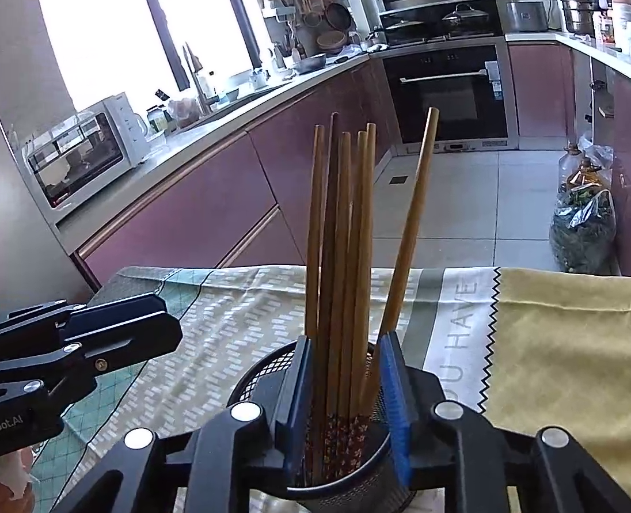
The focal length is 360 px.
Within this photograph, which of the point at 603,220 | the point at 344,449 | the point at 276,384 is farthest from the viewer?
the point at 603,220

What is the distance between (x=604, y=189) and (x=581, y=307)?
3.579 ft

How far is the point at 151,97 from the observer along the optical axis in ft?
5.00

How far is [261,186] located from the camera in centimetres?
126.7

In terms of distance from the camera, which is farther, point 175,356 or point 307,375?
point 175,356

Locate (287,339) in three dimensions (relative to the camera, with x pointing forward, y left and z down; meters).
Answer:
(0.326, 0.027, 0.078)

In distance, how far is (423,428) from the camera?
0.07m

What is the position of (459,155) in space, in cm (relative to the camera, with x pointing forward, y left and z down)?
(219.6, -97.1, -69.5)

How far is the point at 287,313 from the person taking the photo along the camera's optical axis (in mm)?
357

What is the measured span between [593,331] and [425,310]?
148mm

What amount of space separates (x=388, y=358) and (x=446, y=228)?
64.28 inches

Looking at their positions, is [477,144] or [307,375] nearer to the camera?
[307,375]

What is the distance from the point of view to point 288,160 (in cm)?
140.7

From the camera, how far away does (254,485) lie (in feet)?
0.22

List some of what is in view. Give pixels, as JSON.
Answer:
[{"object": "black mesh cup", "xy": [360, 500]}]

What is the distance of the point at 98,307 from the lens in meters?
0.16

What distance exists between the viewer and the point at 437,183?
6.505 ft

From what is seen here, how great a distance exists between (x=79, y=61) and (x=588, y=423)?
6.051ft
